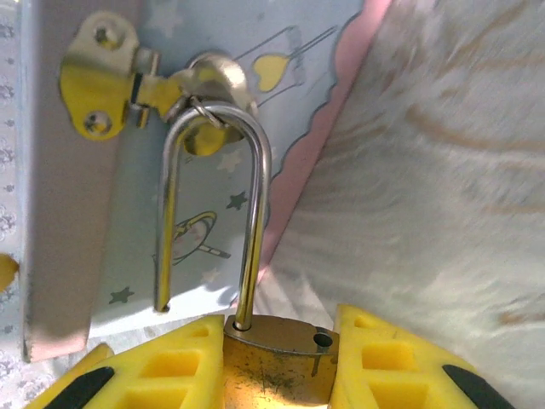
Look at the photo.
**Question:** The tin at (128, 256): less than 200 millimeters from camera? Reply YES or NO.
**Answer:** YES.

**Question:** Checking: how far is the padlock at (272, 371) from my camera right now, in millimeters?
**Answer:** Approximately 73 millimeters.

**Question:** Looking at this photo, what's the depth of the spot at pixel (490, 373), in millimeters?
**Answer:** Roughly 68 millimeters from the viewpoint.

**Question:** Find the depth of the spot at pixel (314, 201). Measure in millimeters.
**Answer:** 107 millimeters or so.

